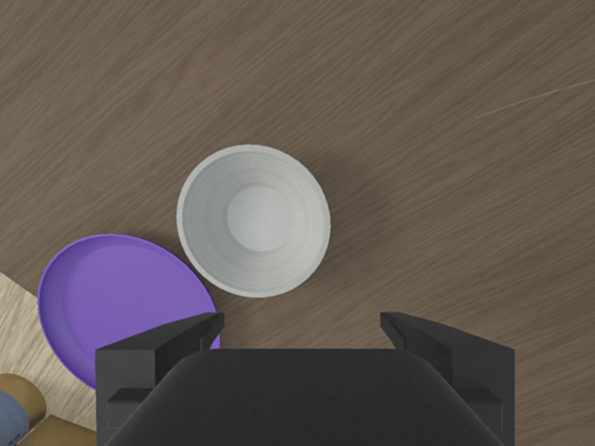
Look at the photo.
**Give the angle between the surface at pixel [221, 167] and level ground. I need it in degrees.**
roughly 46°

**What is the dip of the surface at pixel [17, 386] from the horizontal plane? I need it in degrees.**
roughly 90°

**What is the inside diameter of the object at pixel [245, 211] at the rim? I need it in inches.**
roughly 4 inches

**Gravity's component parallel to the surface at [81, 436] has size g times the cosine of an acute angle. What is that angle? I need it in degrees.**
roughly 0°

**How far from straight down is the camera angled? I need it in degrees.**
roughly 13°

